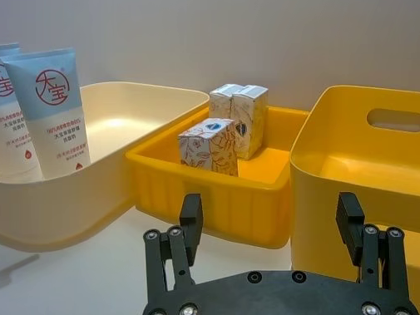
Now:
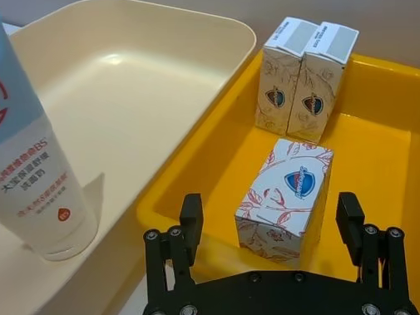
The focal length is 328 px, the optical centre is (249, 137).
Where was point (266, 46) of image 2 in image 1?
[211, 92]
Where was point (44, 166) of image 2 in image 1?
[76, 133]
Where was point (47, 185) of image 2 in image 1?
[75, 145]
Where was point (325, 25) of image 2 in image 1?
[248, 86]
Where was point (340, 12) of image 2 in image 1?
[259, 82]
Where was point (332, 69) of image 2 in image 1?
[248, 102]
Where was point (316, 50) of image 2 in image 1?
[239, 93]
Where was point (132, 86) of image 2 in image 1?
[126, 135]
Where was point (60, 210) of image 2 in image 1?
[78, 164]
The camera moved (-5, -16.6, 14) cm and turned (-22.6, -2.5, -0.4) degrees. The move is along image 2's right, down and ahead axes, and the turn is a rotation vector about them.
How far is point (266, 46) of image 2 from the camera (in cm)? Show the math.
Match in image 1: (211, 92)
Lens distortion: small
Without the rotation = (211, 92) rotated by (22.6, 2.5, 0.4) degrees = (222, -55)
Parallax in y = -55 - 46 = -101 px
Pixels from centre = -55 - 137 = -192 px
Depth = (focal length * move down - pixels from centre * move ahead) / parallax = (328 * (-16.6) - (-192) * 14) / (-101) = (-5444.8 - (-2688)) / (-101) = -2756.8 / (-101) = 27.3 cm
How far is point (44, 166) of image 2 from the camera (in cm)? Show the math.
Match in image 1: (76, 133)
Lens distortion: small
Without the rotation = (76, 133) rotated by (22.6, 2.5, 0.4) degrees = (80, -4)
Parallax in y = -4 - 166 = -170 px
Pixels from centre = -4 - 137 = -141 px
Depth = (focal length * move down - pixels from centre * move ahead) / parallax = (328 * (-16.6) - (-141) * 14) / (-170) = (-5444.8 - (-1974)) / (-170) = -3470.8 / (-170) = 20.4 cm
